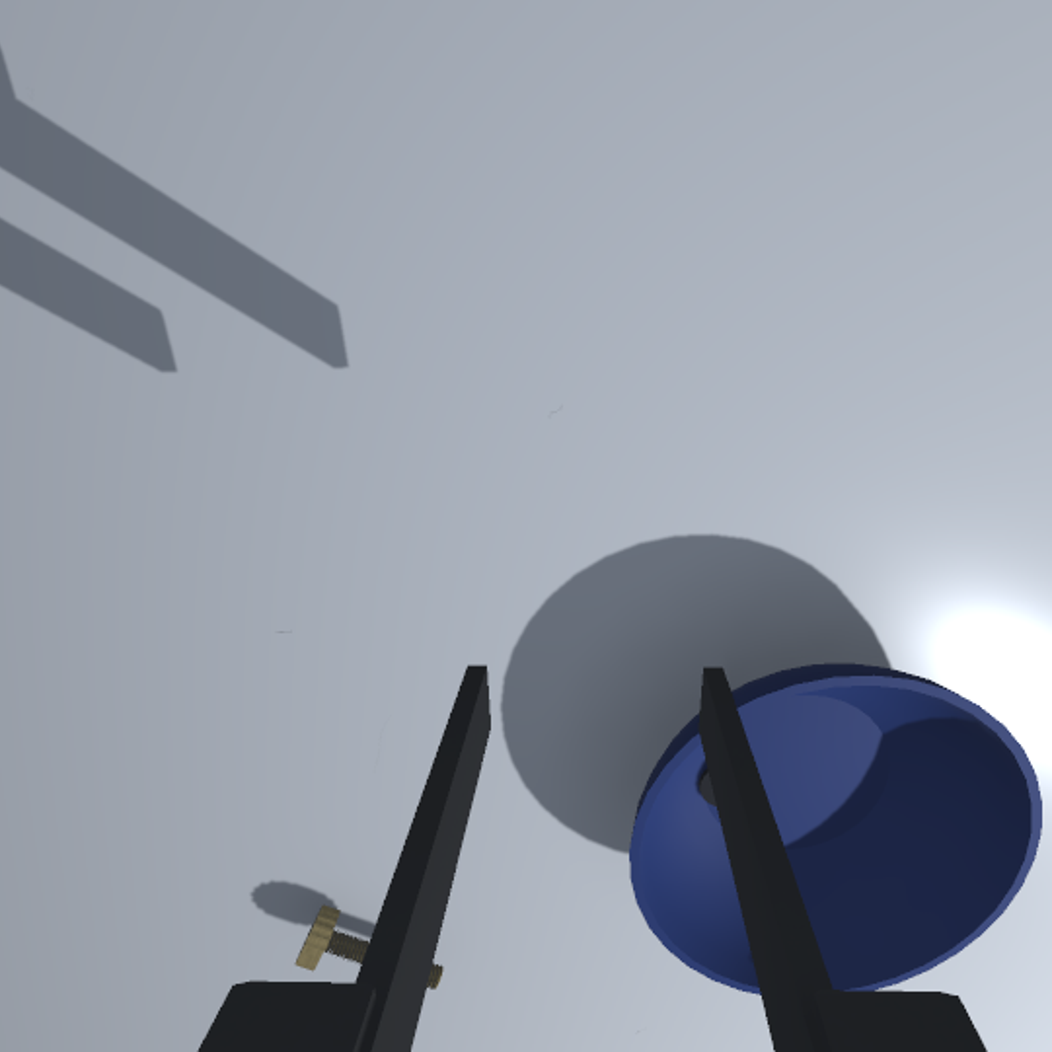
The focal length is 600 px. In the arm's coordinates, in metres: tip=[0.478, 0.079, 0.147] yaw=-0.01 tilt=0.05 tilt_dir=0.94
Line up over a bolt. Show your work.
Bolt: pixel (339, 945)
Where the gripper would land: (588, 552)
Error right in the picture: about -0.091 m
Error up in the picture: about -0.149 m
Picture right, in the arm's axes = (cos(yaw), sin(yaw)) = (cos(-0.01), sin(-0.01)) = (1.000, -0.010)
Picture up, in the arm's axes = (-sin(yaw), cos(yaw)) = (0.010, 1.000)
Move = error right * picture right + error up * picture up = -0.091 * (1.000, -0.010) + (-0.149) * (0.010, 1.000) = (-0.092, -0.148) m
New position = tip + move = (0.478, 0.079) + (-0.092, -0.148) = (0.386, -0.069) m
Distance to move = sqrt((-0.092)^2 + (-0.148)^2) = 0.174 m
Already lined up (within 0.02 m)? 0.174 >= 0.02, so no
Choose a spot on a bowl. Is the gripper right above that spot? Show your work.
Bowl: pixel (856, 821)
Where the gripper would land: (588, 552)
Error right in the picture: about 0.096 m
Error up in the picture: about -0.101 m
Picture right, in the arm's axes = (cos(yaw), sin(yaw)) = (cos(-0.01), sin(-0.01)) = (1.000, -0.010)
Picture up, in the arm's axes = (-sin(yaw), cos(yaw)) = (0.010, 1.000)
Move = error right * picture right + error up * picture up = 0.096 * (1.000, -0.010) + (-0.101) * (0.010, 1.000) = (0.095, -0.102) m
New position = tip + move = (0.478, 0.079) + (0.095, -0.102) = (0.573, -0.023) m
Distance to move = sqrt(0.095^2 + (-0.102)^2) = 0.139 m
Lined up (within 0.02 m)? 0.139 >= 0.02, so no
